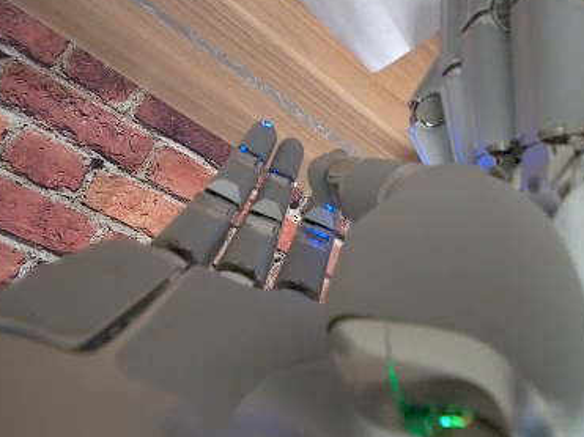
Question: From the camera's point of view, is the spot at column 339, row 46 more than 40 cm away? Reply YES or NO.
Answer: NO

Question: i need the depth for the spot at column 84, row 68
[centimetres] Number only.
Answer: 53

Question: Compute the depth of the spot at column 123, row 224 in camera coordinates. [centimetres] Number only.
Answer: 55

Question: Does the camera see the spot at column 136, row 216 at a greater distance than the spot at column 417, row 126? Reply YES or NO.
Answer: YES

